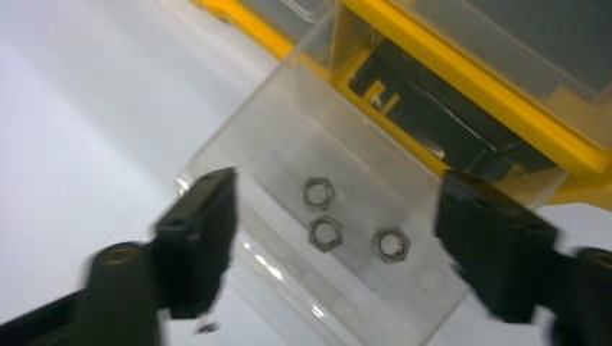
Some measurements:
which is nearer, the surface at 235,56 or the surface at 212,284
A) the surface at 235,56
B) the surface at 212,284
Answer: B
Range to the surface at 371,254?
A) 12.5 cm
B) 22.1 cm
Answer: B
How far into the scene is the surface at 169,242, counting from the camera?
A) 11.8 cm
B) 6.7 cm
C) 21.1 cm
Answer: B
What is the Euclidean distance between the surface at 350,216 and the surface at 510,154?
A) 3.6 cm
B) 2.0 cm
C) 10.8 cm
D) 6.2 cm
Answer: C
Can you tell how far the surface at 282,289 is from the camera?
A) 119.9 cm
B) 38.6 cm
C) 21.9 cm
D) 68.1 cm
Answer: C
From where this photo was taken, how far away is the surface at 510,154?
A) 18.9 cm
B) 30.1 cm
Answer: A
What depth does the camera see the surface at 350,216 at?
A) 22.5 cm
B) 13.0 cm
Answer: A
